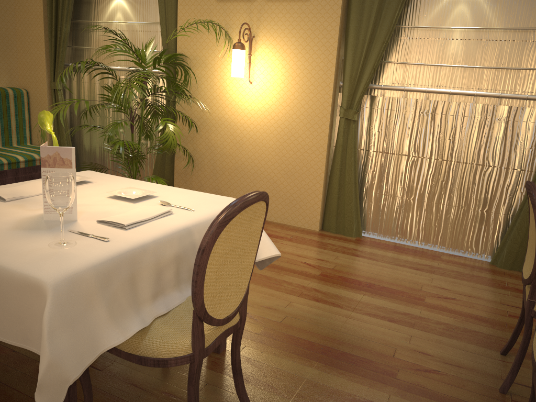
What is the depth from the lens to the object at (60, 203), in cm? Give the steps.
Opposite edges: (60, 172), (60, 248)
Physical size parallel to the image plane ≈ 23.7 cm
Apparent size = 248 - 172 = 76 px
Focal length ≈ 460 px
Distance = focal length · physical size / apparent size = 460 · 23.7 / 76 = 143.4 cm
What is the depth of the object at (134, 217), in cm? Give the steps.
Opposite edges: (96, 220), (171, 209)
Physical size parallel to the image plane ≈ 29.5 cm
Apparent size = √((171 - 96)² + (220 - 209)²) = 76 px
Distance = focal length · physical size / apparent size = 460 · 29.5 / 76 = 178.6 cm
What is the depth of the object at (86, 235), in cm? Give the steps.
Opposite edges: (68, 230), (109, 240)
Physical size parallel to the image plane ≈ 14.0 cm
Apparent size = √((109 - 68)² + (240 - 230)²) = 42 px
Distance = focal length · physical size / apparent size = 460 · 14.0 / 42 = 153.3 cm
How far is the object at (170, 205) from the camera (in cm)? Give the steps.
Opposite edges: (159, 202), (194, 210)
Physical size parallel to the image plane ≈ 15.3 cm
Apparent size = √((194 - 159)² + (210 - 202)²) = 36 px
Distance = focal length · physical size / apparent size = 460 · 15.3 / 36 = 195.5 cm
